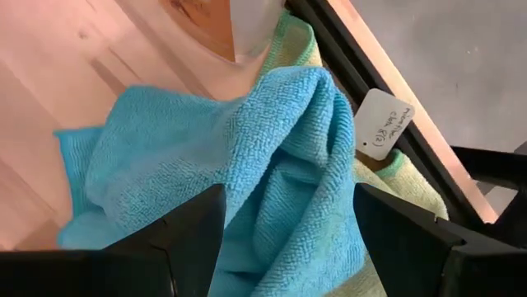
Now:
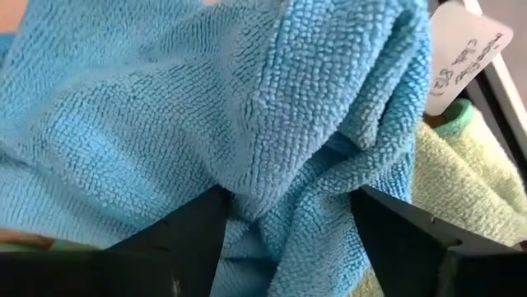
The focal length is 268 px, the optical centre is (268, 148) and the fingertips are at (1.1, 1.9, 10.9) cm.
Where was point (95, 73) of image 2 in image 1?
[147, 151]
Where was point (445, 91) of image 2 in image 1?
[384, 144]
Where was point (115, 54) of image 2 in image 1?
[161, 138]
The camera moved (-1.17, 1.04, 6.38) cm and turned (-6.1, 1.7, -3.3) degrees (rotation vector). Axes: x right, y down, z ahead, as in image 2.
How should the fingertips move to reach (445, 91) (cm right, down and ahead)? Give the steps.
In image 1: (384, 144)
Lens distortion: small
Corrected for the turn = (384, 144) rotated by (6.1, -1.7, 3.3) degrees = (376, 122)
Disparity in x = 376 - 445 = -69 px
Pixels from centre = 376 - 268 = 108 px
Depth = (focal length · move right - pixels from centre · move ahead) / disparity = (268 · (-1.17) - 108 · 6.38) / (-69) = (-313.56 - 689.04) / (-69) = -1002.6 / (-69) = 14.5 cm
Right of the camera = (x - centre x) · depth / focal length = (445 - 268) · 14.5 / 268 = 9.6 cm
Down from the camera = (y - centre y) · depth / focal length = (91 - 148) · 14.5 / 268 = -3.1 cm
Offset = (right, down, depth) - fingertips = (9.6, -3.1, 14.5) - (1.1, 1.9, 10.9) = (8.5, -5.0, 3.6) cm
Between the fingers? no
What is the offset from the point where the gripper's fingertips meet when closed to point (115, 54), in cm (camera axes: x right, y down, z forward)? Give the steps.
In image 1: (161, 138)
Lens distortion: small
Corrected for the turn = (161, 138) rotated by (6.1, -1.7, 3.3) degrees = (152, 102)
Disparity in y = 102 - 54 = 48 px
Pixels from centre = 102 - 148 = -46 px
Depth = (focal length · move down - pixels from centre · move ahead) / disparity = (268 · 1.04 - (-46) · 6.38) / 48 = (278.72 - (-293.48)) / 48 = 572.2 / 48 = 11.9 cm
Right of the camera = (x - centre x) · depth / focal length = (115 - 268) · 11.9 / 268 = -6.8 cm
Down from the camera = (y - centre y) · depth / focal length = (54 - 148) · 11.9 / 268 = -4.2 cm
Offset = (right, down, depth) - fingertips = (-6.8, -4.2, 11.9) - (1.1, 1.9, 10.9) = (-7.9, -6.1, 1.0) cm
Between the fingers? no
